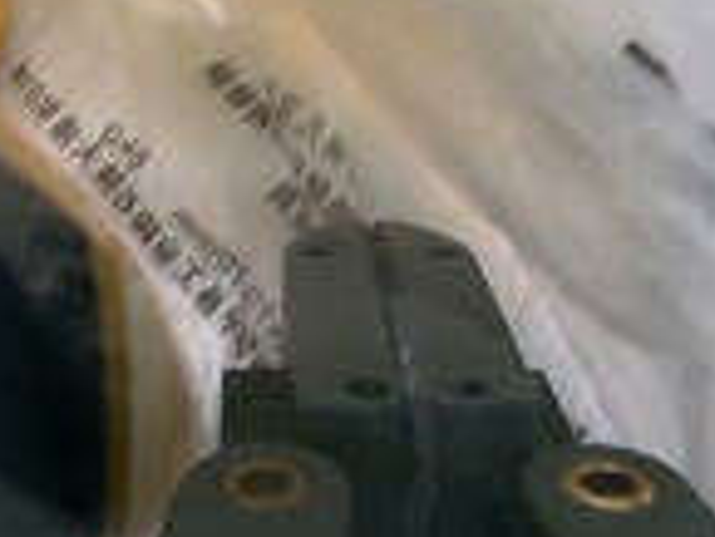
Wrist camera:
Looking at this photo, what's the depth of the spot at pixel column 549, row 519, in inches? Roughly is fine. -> 3 inches
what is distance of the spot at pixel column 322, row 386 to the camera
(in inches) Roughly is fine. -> 3 inches
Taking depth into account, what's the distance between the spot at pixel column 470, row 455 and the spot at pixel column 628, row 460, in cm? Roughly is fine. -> 1 centimetre
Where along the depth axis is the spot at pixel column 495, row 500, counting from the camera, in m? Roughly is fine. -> 0.08 metres
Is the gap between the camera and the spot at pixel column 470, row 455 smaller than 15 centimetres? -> yes
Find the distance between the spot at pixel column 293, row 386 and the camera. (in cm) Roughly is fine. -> 8 centimetres
